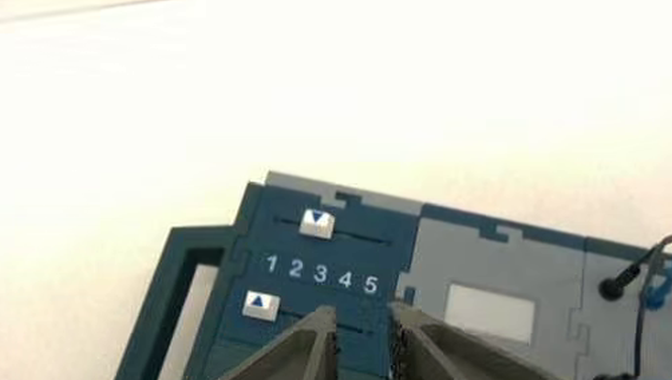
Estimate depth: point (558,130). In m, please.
0.484
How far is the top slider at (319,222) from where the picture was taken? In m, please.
0.345
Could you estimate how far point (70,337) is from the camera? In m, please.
0.409
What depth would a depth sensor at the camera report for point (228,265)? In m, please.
0.341
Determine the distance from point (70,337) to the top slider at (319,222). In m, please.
0.212
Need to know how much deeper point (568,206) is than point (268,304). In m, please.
0.132
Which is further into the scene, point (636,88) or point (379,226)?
point (636,88)
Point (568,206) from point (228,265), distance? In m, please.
0.269
